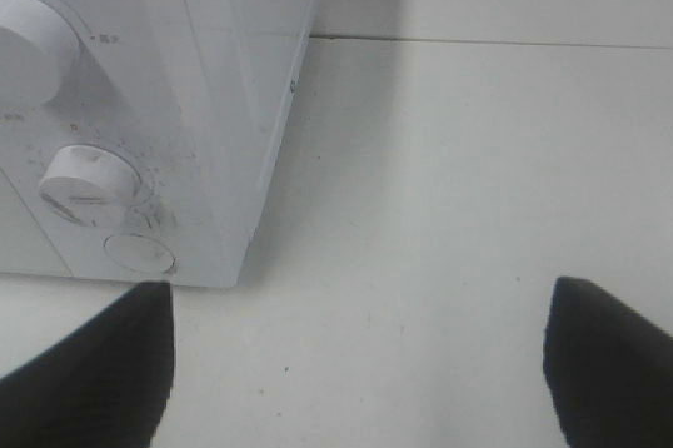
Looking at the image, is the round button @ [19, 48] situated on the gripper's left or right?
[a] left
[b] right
a
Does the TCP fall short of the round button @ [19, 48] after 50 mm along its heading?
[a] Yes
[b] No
a
